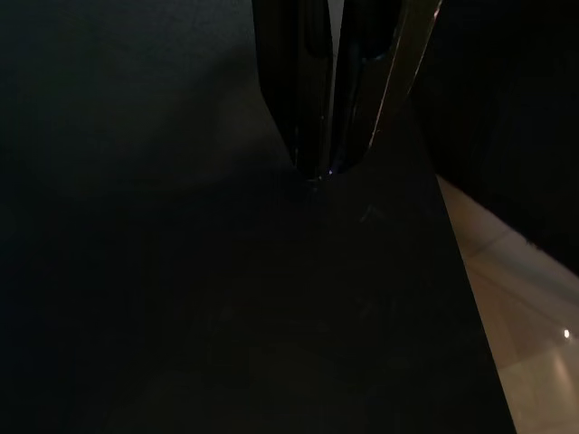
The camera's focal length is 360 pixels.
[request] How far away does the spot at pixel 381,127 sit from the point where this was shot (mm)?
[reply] 81 mm
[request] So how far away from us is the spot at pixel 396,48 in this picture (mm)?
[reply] 64 mm
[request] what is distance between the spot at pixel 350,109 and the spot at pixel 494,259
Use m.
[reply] 0.879 m
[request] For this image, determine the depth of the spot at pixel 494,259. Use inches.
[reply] 32.2 in
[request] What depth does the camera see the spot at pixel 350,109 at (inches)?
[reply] 2.9 in
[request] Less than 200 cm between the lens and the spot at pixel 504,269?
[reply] yes
